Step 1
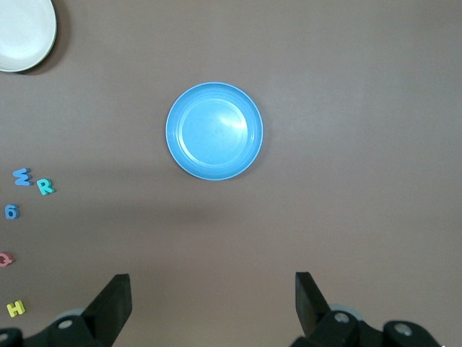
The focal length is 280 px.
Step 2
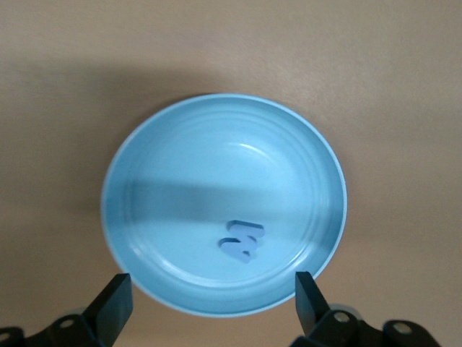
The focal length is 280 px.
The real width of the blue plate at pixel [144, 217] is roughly 0.197 m.
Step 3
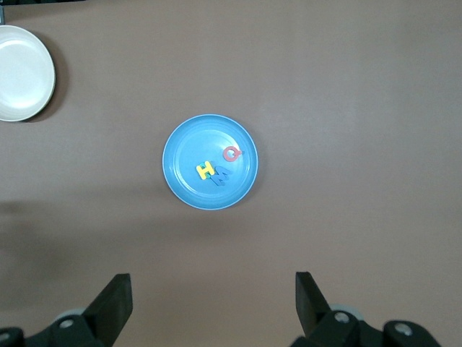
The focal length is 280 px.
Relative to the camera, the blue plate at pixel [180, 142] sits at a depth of 0.590 m.
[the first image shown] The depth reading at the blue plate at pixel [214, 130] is 0.584 m.
